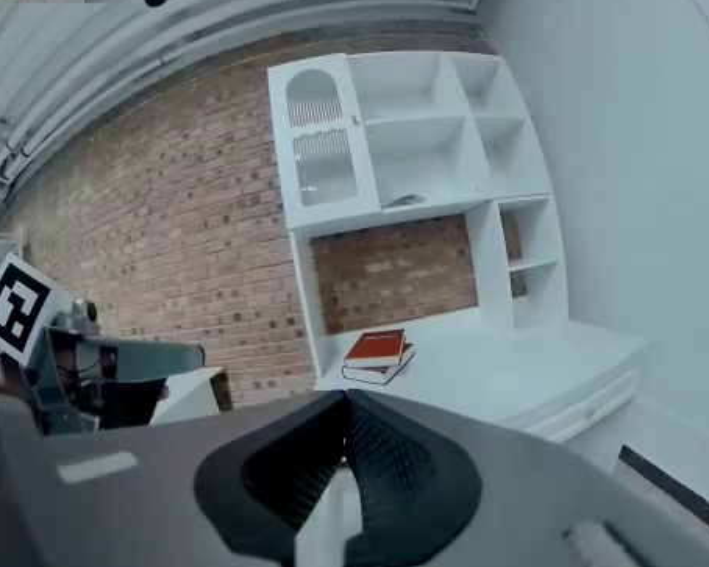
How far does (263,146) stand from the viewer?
3.212 feet

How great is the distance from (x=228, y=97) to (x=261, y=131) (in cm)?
32.9

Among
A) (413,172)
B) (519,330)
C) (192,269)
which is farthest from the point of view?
(192,269)

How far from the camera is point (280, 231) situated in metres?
1.013

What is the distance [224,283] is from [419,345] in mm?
906

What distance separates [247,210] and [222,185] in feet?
0.635

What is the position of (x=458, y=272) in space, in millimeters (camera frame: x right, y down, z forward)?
(478, -48, 1039)

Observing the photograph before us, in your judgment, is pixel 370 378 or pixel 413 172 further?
pixel 413 172

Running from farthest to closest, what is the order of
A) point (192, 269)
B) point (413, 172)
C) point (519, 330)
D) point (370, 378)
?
point (192, 269) > point (413, 172) > point (519, 330) > point (370, 378)

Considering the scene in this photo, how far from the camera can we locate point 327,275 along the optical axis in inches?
40.62

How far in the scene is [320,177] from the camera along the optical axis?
2.299 ft

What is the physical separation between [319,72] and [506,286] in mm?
1011

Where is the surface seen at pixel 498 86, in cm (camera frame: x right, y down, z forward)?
(64.0, -85.0, 74.7)

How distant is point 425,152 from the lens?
92.4cm

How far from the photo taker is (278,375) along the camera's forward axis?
41.63 inches

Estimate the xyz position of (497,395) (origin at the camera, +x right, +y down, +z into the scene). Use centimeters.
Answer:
(33.3, 26.5, 48.0)

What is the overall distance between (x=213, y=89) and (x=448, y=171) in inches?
52.08

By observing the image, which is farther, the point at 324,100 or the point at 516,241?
the point at 516,241

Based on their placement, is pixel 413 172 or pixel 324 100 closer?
pixel 324 100

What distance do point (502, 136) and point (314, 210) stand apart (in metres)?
0.900

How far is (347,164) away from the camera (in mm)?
697

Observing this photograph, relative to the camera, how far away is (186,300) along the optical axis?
1.028m

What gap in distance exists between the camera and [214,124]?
96.2cm
